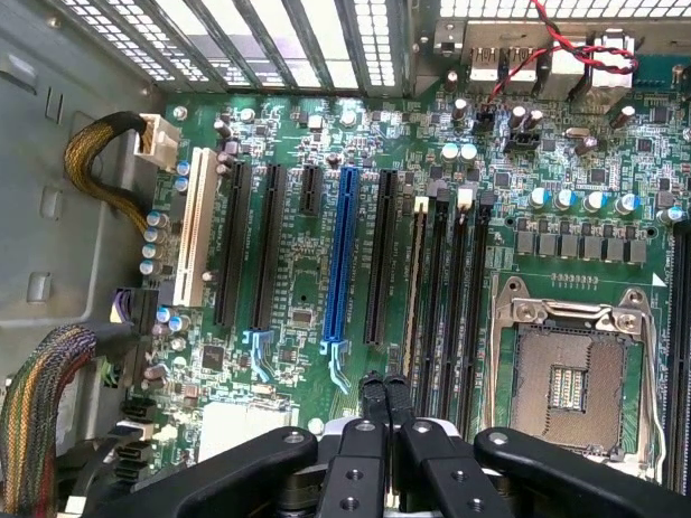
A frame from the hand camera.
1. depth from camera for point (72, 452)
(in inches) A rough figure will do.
It's about 9 in away.
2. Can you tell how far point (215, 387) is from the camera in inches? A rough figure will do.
Around 9 in.
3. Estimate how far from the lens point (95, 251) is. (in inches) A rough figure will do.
The depth is 9 in.
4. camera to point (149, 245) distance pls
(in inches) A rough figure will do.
Close to 10 in.
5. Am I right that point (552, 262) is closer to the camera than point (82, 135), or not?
nope
